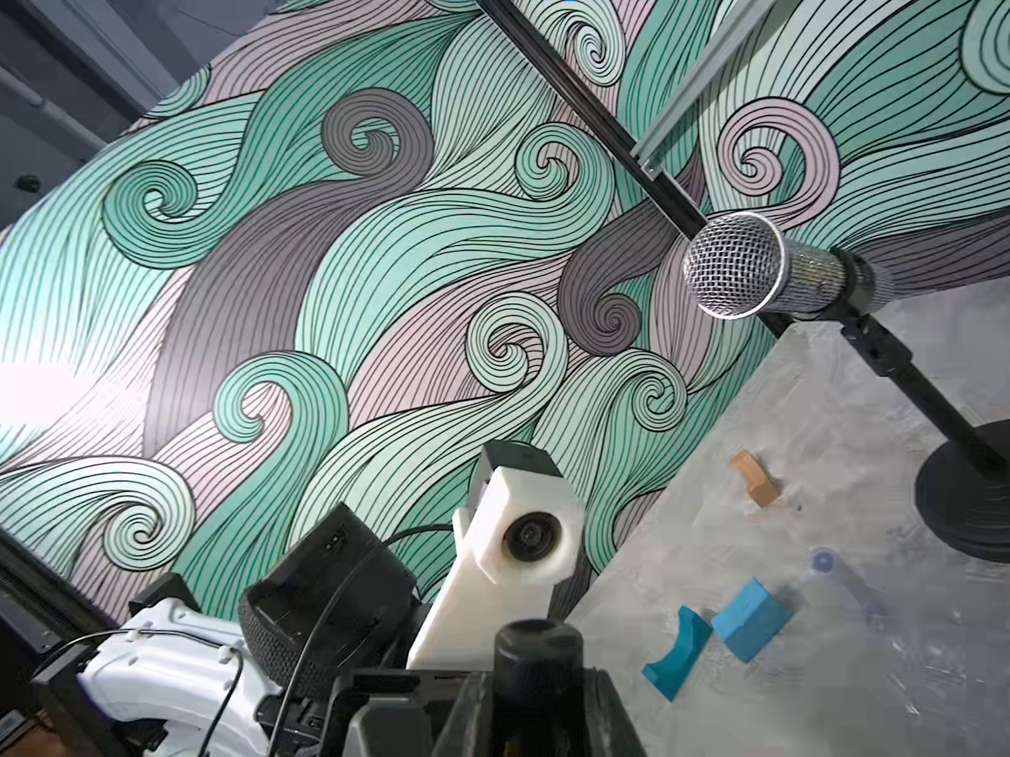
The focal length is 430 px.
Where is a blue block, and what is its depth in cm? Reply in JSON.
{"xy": [746, 624], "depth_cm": 35.4}
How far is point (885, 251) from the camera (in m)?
0.525
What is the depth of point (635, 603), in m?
0.493
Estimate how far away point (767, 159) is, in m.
0.569
